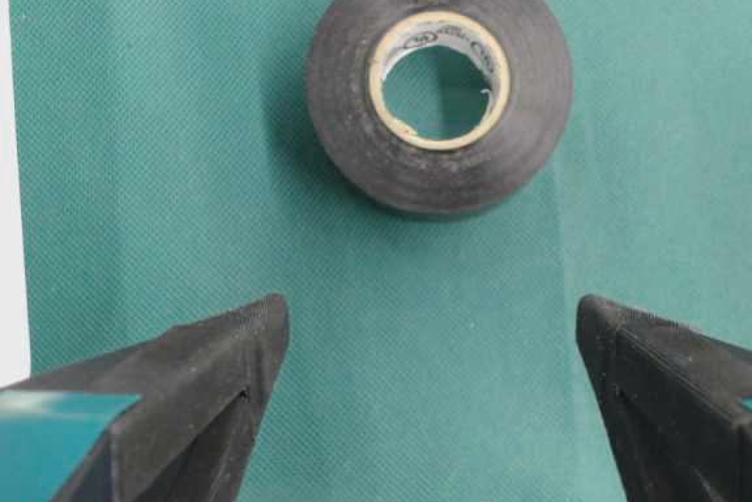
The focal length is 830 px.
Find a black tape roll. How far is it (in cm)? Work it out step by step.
Location: (488, 16)
Edges: (308, 95), (571, 95)
Apparent size = 571 - 308 = 263 px
Physical size ≈ 6.8 cm
Depth = focal length × physical size / apparent size = 830 × 6.8 / 263 = 21.5 cm
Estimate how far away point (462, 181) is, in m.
0.214
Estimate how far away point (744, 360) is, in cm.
11.7
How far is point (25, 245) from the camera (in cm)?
22.5
